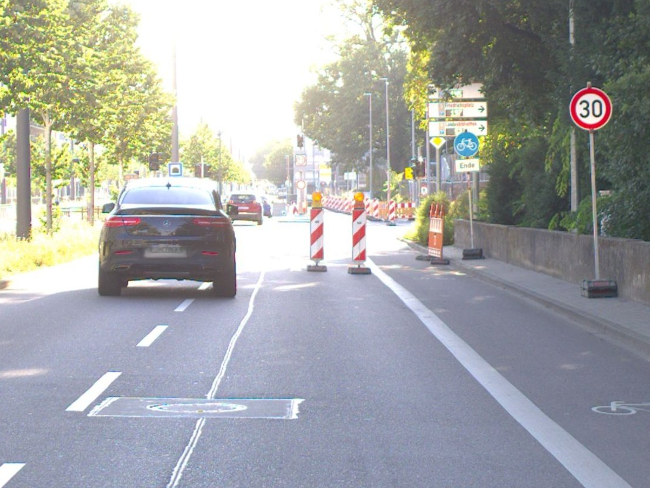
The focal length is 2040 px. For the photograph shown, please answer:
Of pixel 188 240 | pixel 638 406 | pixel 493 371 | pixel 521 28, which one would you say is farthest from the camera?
pixel 521 28

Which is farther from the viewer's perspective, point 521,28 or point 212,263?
point 521,28

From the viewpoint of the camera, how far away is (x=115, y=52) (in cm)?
4975

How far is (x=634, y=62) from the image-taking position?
31.9 meters

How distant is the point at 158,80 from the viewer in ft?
196

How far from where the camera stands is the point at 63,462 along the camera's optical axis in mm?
11644

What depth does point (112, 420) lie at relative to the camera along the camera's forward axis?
1385cm

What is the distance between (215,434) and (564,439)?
7.35 feet

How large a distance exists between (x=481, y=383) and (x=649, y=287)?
1066 cm

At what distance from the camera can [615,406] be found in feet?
50.1

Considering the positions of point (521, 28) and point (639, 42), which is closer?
point (639, 42)

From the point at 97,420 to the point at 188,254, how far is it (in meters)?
14.7

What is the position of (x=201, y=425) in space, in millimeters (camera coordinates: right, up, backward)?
(-821, -1194, -13565)

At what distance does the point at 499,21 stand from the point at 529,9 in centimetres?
308

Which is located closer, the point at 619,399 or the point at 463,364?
the point at 619,399

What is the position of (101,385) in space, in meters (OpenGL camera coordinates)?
(-1.78, -1.12, -16.23)

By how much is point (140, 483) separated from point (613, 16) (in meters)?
24.1

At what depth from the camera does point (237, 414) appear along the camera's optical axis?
46.8 feet

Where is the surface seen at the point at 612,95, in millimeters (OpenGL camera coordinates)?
(4038, 2083, -28726)

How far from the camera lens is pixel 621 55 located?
31439 mm

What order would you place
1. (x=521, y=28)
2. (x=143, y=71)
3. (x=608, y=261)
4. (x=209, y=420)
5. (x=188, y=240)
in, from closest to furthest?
(x=209, y=420), (x=188, y=240), (x=608, y=261), (x=521, y=28), (x=143, y=71)

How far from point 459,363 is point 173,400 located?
434 centimetres

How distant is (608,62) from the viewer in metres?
31.4
